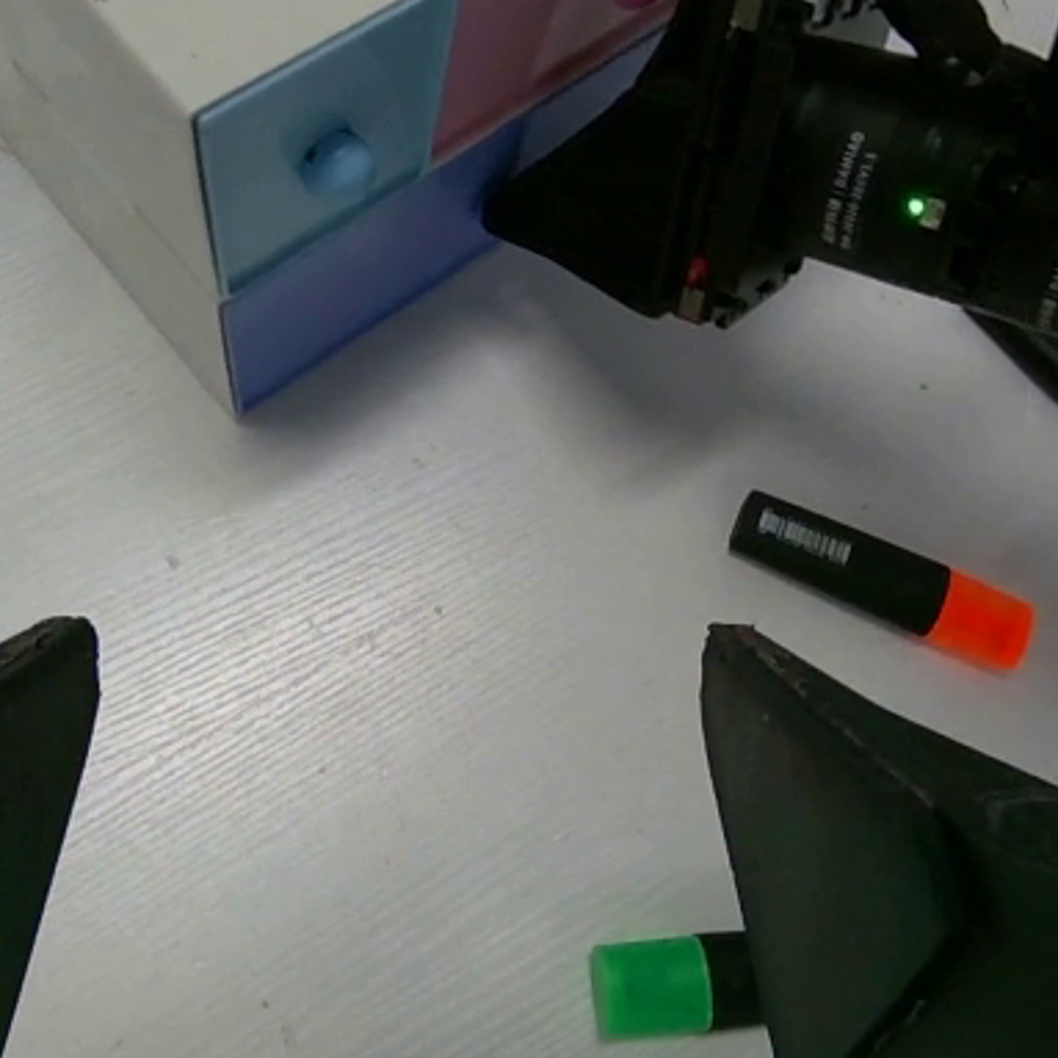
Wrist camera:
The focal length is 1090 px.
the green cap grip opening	0.034 meters
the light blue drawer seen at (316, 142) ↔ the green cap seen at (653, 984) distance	0.252 meters
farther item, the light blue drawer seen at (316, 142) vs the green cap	the green cap
